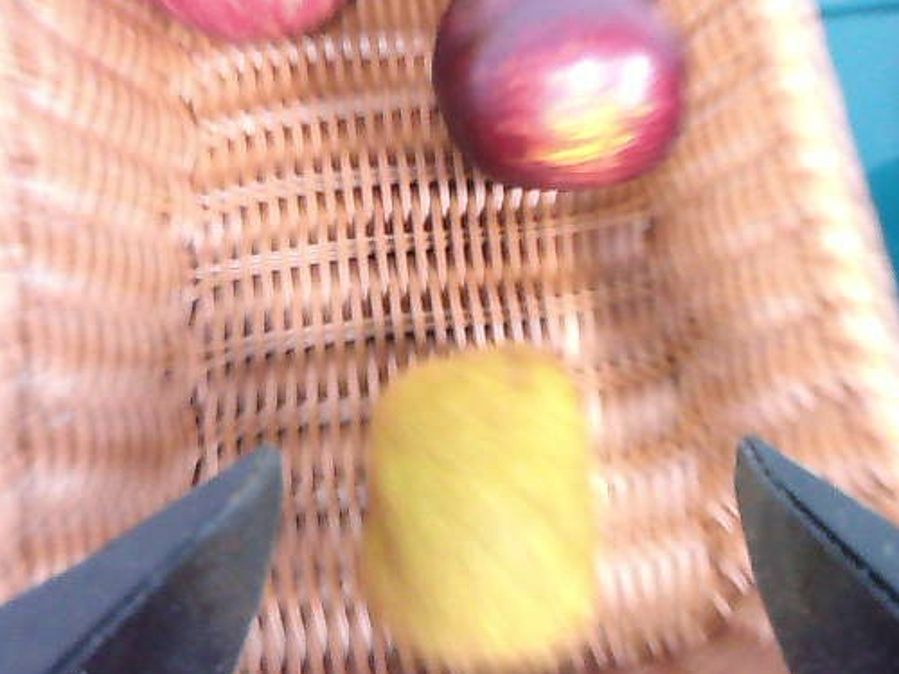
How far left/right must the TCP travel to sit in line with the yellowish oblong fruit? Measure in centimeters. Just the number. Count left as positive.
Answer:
+0.8
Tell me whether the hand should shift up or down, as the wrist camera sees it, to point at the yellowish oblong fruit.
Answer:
down
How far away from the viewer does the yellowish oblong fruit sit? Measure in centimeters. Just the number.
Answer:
16.6
